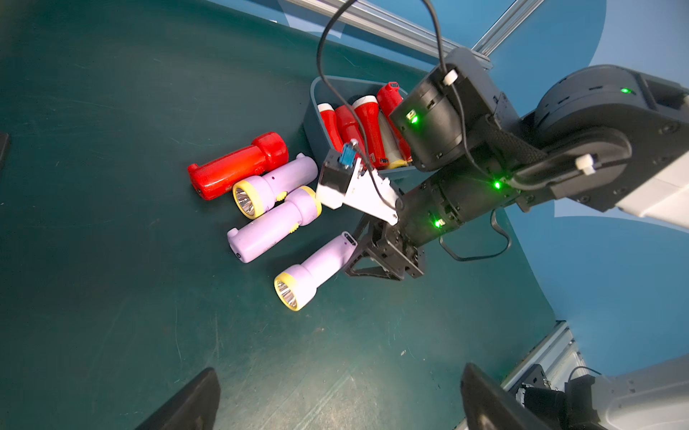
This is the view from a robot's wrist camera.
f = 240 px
(1) Figure out whether the blue-grey tub at (x=311, y=123) or the dark green mat at (x=112, y=297) is nearer the camera.
Solution: the dark green mat
(2) Hey, which is nearer the camera, the plain red flashlight at (x=239, y=165) or the spot at pixel (x=535, y=165)?
Solution: the spot at pixel (x=535, y=165)
(3) The spot at pixel (x=508, y=185) closer than 100 millimeters to the lens? Yes or no?
Solution: no
(4) Camera distance of the spot at pixel (x=139, y=377) in mm?
Solution: roughly 219 millimeters
(5) For the spot at pixel (x=615, y=28) and the spot at pixel (x=267, y=296), how much farther from the camera is the first in mm?
Solution: roughly 239 millimeters
(6) Find the depth of the spot at pixel (x=256, y=358). (in mm)
Solution: roughly 267 millimeters
(7) Checking: how far is the spot at pixel (x=608, y=105) from my camera right now in mm?
Solution: roughly 151 millimeters
